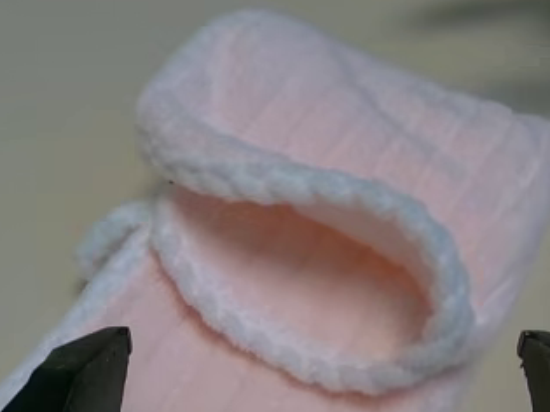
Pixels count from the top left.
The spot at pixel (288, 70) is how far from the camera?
22.3 cm
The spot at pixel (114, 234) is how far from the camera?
20.6 cm
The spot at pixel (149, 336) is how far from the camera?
18.9 cm
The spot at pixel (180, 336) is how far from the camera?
19.0 cm
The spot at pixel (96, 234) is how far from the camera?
21.1 cm
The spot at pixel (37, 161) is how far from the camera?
28.0 cm
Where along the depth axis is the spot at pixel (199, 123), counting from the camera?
19.3 cm
